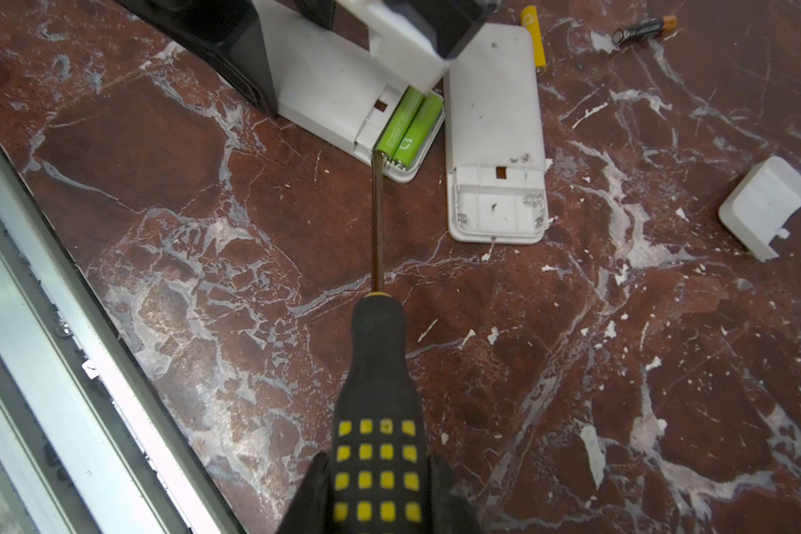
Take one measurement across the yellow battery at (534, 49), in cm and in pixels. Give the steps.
Actual size ~ 4.4 cm
Edge pixels: (526, 7), (540, 73)
Size in pixels = sqrt((540 - 526)**2 + (73 - 7)**2) = 67 px
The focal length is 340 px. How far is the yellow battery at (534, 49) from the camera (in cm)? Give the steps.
Depth = focal length * actual size / size in pixels = 340 * 4.4 / 67 = 22.3 cm
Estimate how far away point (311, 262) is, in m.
0.185
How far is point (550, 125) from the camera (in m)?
0.216
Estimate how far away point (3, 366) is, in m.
0.163
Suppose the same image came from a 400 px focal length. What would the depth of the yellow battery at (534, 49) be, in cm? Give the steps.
Depth = focal length * actual size / size in pixels = 400 * 4.4 / 67 = 26.3 cm
